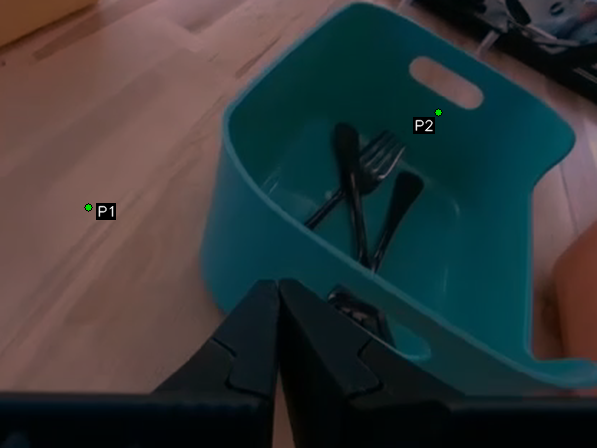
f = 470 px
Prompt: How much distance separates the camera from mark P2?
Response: ~30.3 centimeters

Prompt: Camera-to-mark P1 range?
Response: ~19.9 centimeters

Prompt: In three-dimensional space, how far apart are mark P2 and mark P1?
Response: ~21.8 centimeters

